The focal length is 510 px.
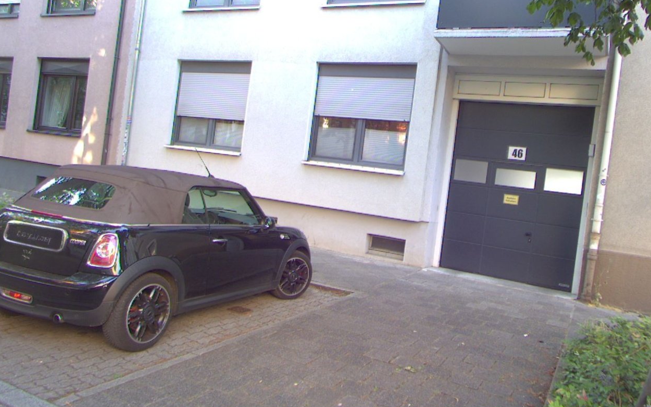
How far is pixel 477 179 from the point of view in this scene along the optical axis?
30.1 feet

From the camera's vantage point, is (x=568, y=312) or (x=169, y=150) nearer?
(x=568, y=312)

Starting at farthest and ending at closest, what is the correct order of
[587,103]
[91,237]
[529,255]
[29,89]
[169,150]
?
[29,89] > [169,150] > [529,255] > [587,103] > [91,237]

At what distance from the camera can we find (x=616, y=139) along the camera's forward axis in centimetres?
747

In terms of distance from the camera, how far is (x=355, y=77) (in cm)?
982

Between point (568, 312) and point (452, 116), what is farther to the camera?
point (452, 116)

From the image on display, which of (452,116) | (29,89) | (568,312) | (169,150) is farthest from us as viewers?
(29,89)

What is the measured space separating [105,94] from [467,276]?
9766 mm

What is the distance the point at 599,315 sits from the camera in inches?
273

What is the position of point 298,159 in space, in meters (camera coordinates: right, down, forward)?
(-0.51, -0.84, 10.26)

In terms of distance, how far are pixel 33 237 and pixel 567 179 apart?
763 centimetres

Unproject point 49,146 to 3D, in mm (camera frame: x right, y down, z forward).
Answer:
(-7145, -1434, 14160)

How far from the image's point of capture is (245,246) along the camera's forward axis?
5413mm

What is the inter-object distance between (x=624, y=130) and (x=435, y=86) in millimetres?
3124

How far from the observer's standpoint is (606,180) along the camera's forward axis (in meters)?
7.47

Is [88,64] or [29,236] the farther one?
[88,64]

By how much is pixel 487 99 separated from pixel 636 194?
9.63 feet

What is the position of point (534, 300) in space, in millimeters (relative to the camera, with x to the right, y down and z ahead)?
(3127, 1399, 7441)

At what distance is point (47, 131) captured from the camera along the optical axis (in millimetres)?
14478

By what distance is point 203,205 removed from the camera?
5024mm

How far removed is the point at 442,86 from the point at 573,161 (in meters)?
2.56

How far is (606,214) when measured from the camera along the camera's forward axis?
7.52 meters

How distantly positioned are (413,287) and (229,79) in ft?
20.8
